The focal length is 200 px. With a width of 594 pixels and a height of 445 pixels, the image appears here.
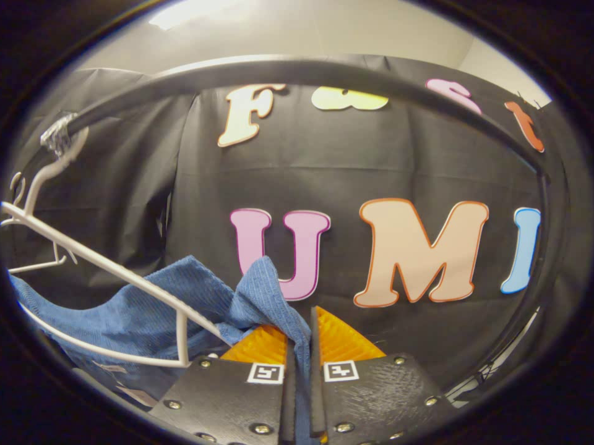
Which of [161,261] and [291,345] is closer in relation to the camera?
[291,345]

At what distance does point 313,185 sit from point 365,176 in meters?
0.128

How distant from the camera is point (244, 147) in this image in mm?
566

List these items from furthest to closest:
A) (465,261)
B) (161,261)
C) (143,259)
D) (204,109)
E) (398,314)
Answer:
(204,109) → (161,261) → (143,259) → (398,314) → (465,261)

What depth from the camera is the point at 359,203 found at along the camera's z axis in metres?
0.429

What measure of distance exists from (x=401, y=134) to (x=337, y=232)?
344 millimetres

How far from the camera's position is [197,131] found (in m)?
0.676

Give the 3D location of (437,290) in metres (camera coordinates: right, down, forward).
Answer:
(0.348, 0.189, 0.370)

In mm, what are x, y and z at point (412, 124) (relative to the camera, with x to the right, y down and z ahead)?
(314, -309, 408)

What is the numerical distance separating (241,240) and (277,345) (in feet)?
1.564

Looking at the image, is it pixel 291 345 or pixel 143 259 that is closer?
pixel 291 345

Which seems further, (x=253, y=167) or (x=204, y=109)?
(x=204, y=109)

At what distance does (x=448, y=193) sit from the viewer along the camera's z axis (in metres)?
0.364

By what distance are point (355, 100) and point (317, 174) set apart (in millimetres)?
316

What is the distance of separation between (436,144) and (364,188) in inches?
10.21

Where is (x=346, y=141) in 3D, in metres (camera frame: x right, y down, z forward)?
(0.127, -0.242, 0.462)

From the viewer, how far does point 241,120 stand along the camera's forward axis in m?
0.598

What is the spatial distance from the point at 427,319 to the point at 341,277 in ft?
0.947

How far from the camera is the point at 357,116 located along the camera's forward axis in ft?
1.519

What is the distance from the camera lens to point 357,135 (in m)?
0.455

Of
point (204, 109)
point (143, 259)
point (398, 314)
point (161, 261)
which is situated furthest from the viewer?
point (204, 109)

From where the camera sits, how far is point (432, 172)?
0.383 meters

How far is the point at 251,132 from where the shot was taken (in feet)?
1.867
